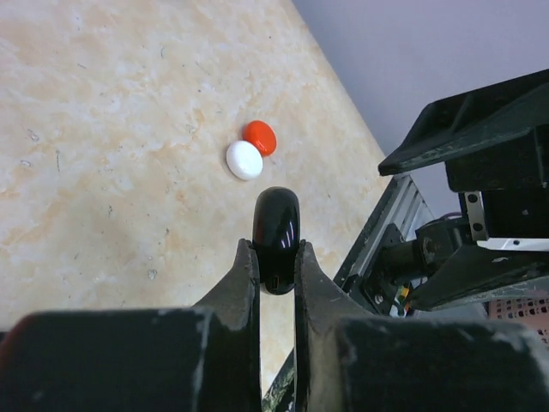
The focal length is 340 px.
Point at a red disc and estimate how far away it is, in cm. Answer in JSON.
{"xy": [260, 137], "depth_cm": 43.0}
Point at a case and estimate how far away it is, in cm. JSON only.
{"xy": [276, 225], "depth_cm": 13.3}
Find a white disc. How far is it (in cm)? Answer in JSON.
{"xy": [244, 160], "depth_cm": 39.6}
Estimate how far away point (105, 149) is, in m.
0.301
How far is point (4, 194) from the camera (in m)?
0.237
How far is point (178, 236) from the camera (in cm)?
32.3
